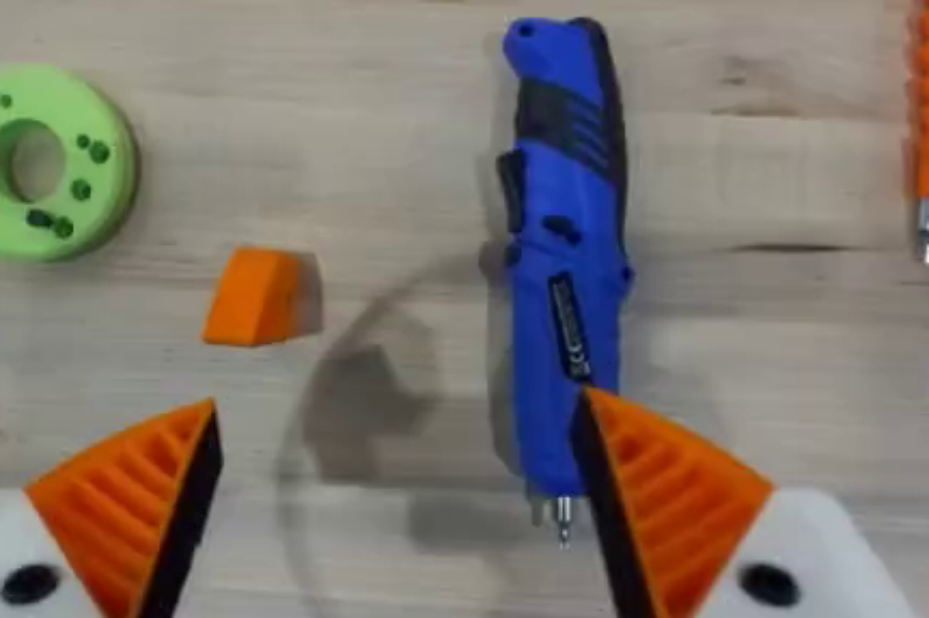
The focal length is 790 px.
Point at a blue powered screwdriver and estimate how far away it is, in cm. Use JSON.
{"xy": [565, 173], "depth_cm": 32.6}
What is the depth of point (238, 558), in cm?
38.7
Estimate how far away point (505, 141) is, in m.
0.364
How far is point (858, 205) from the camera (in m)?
0.356
